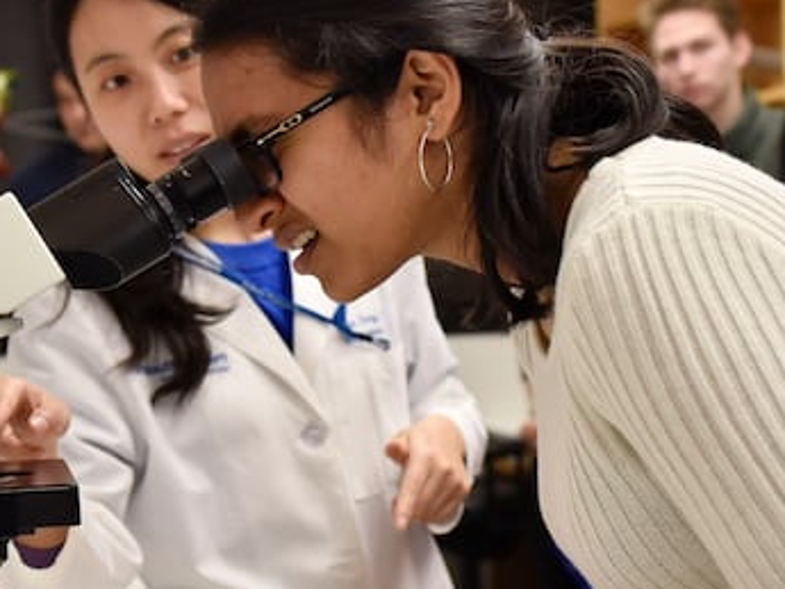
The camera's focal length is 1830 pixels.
Looking at this photo, what's the depth of the woman in white lab coat @ (242, 421)?
Answer: About 1.76 m.
i wonder if the blue lanyard @ (285, 303) is wider than 0.03 m
Return a boolean.
Answer: False
Estimate the distance that separates the woman in white lab coat @ (242, 421) and the blue lanyard @ (285, 303).
Answer: About 0.13 m.
